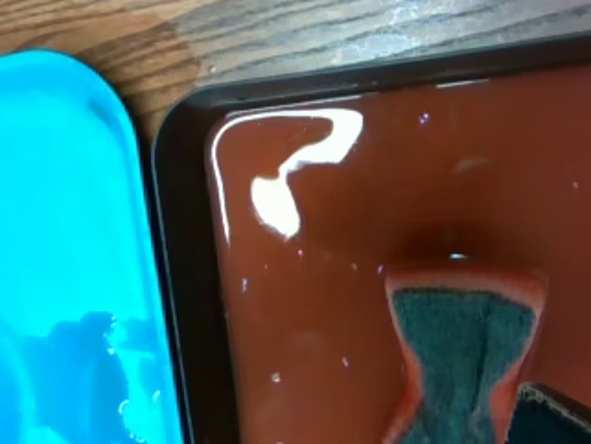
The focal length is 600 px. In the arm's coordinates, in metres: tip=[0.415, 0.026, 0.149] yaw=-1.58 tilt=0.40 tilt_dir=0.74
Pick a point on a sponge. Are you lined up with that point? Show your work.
Sponge: at (468, 306)
Where the gripper would land: (326, 231)
Offset right in the picture: about 0.051 m
Offset up in the picture: about -0.018 m
Picture right, in the arm's axes = (cos(yaw), sin(yaw)) = (cos(-1.58), sin(-1.58)) = (-0.009, -1.000)
Picture up, in the arm's axes = (-sin(yaw), cos(yaw)) = (1.000, -0.009)
Move = offset right * picture right + offset up * picture up = 0.051 * (-0.009, -1.000) + (-0.018) * (1.000, -0.009) = (-0.018, -0.051) m
Target = tip + move = (0.415, 0.026) + (-0.018, -0.051) = (0.397, -0.025) m
Distance to move = sqrt((-0.018)^2 + (-0.051)^2) = 0.054 m
Lined up (within 0.02 m)? 0.054 >= 0.02, so no
